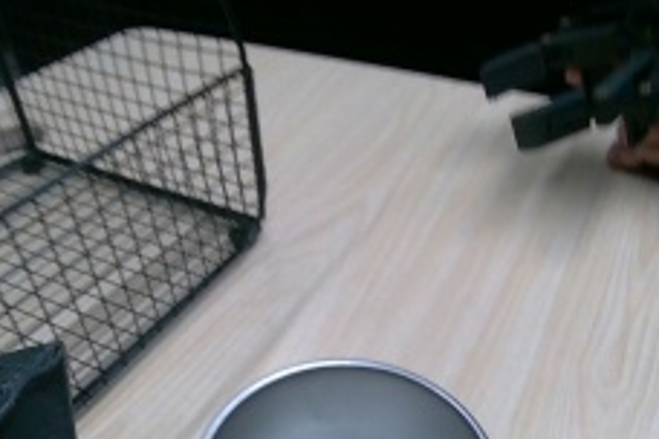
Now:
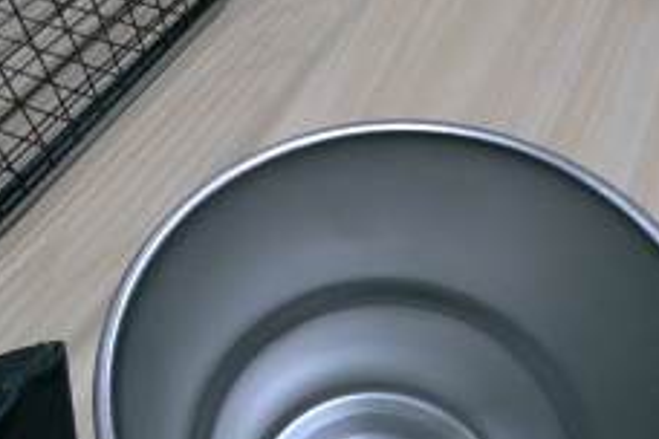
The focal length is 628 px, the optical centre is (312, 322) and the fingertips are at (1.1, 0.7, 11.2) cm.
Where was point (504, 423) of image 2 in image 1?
out of view
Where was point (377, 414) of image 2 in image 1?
out of view
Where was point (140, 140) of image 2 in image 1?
[185, 350]
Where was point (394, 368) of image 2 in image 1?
out of view
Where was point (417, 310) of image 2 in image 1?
out of view
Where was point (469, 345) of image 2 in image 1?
out of view
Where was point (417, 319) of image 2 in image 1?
out of view
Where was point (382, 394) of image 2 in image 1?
out of view
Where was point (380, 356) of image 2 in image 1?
out of view
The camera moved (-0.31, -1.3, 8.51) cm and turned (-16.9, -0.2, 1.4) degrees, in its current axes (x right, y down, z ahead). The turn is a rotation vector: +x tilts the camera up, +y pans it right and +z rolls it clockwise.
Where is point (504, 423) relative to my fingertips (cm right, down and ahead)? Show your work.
Match in image 1: out of view, so can't triangulate
Estimated depth ≈ 12.0 cm
Right of the camera = (x - centre x) × depth / focal length = (504 - 312) × 12.0 / 628 = 3.7 cm
Down from the camera = (y - centre y) × depth / focal length = (423 - 322) × 12.0 / 628 = 1.9 cm
From the fingertips = (right, down, depth) - fingertips = (3.7, 1.9, 12.0) - (1.1, 0.7, 11.2) = (2.6, 1.2, 0.8) cm
Between the fingers? maybe
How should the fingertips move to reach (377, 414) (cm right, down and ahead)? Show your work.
Match in image 1: out of view, so can't triangulate
Estimated depth ≈ 13.0 cm
Right of the camera = (x - centre x) × depth / focal length = (377 - 312) × 13.0 / 628 = 1.3 cm
Down from the camera = (y - centre y) × depth / focal length = (414 - 322) × 13.0 / 628 = 1.9 cm
From the fingertips = (right, down, depth) - fingertips = (1.3, 1.9, 13.0) - (1.1, 0.7, 11.2) = (0.2, 1.2, 1.8) cm
Between the fingers? maybe
